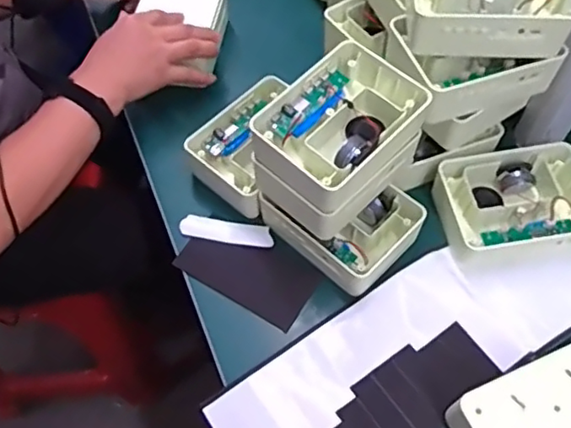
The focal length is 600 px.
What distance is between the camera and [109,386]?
1.148 m

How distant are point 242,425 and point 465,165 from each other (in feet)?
1.117

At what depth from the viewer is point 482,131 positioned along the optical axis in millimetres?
637

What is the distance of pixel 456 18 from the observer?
1.760ft

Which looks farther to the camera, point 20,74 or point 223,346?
point 20,74

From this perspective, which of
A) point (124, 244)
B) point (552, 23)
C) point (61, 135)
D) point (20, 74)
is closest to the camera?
point (552, 23)

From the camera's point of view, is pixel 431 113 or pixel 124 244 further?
pixel 124 244

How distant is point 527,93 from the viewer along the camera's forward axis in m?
0.615

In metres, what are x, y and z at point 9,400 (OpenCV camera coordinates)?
(-0.534, 0.362, 1.136)

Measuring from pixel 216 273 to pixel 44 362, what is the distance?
3.049ft

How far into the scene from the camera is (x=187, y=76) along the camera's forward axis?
2.274 feet

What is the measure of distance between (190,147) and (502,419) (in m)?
0.394

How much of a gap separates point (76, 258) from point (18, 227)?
433 mm

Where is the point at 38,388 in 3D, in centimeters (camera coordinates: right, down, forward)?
(-47.9, 33.9, 113.9)

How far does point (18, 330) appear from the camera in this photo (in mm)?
1329

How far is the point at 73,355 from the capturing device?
137.1cm

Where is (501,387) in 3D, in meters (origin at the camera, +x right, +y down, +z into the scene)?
(0.175, 0.142, 0.495)

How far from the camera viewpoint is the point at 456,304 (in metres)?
0.585

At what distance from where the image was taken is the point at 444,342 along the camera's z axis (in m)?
0.565

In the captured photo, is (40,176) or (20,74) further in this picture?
(20,74)

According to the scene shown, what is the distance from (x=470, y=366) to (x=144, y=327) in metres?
0.726

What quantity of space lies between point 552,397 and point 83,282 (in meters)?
0.779

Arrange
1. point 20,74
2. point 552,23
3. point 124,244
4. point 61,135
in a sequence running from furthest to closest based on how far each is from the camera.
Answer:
point 124,244, point 20,74, point 61,135, point 552,23
